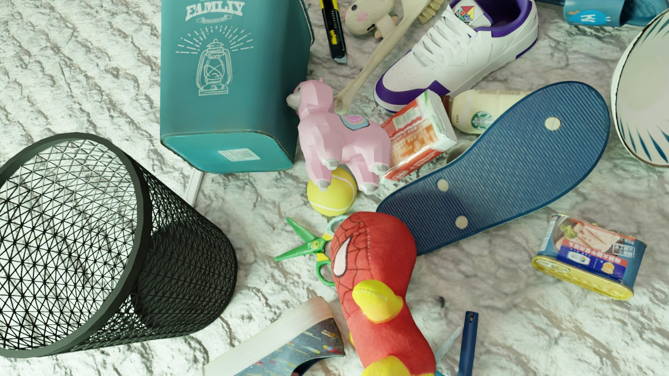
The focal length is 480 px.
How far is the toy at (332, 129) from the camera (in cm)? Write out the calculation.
Edge pixels: (322, 79), (322, 190)
Actual size parallel to the image plane ≈ 14.0 cm
Apparent size = 190 - 79 = 111 px
Distance from the camera = focal length · actual size / apparent size = 480 · 14.0 / 111 = 60.5 cm
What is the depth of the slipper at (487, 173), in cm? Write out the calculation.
Edge pixels: (414, 239), (605, 100)
Actual size parallel to the image plane ≈ 28.3 cm
Apparent size = √((605 - 414)² + (239 - 100)²) = 236 px
Distance from the camera = focal length · actual size / apparent size = 480 · 28.3 / 236 = 57.6 cm
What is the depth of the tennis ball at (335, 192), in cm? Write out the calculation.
Edge pixels: (309, 203), (356, 182)
Actual size parallel to the image plane ≈ 6.7 cm
Apparent size = √((356 - 309)² + (203 - 182)²) = 51 px
Distance from the camera = focal length · actual size / apparent size = 480 · 6.7 / 51 = 63.1 cm
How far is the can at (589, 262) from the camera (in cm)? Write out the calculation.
Edge pixels: (542, 241), (637, 272)
Actual size parallel to the image plane ≈ 10.8 cm
Apparent size = √((637 - 542)² + (272 - 241)²) = 100 px
Distance from the camera = focal length · actual size / apparent size = 480 · 10.8 / 100 = 51.8 cm
